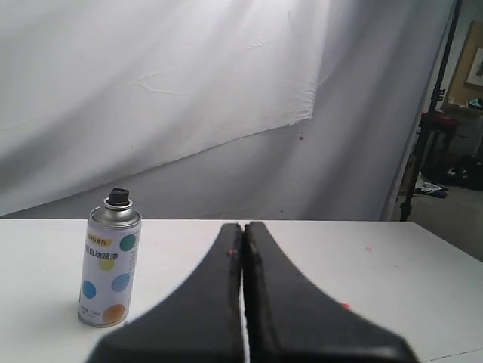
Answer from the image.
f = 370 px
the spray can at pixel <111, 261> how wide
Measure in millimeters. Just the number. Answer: 59
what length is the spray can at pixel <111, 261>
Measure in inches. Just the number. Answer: 6.5
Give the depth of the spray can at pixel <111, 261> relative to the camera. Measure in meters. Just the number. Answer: 0.422
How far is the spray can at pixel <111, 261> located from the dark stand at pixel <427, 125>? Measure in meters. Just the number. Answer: 1.214
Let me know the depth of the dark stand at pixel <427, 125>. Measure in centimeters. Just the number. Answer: 130.4
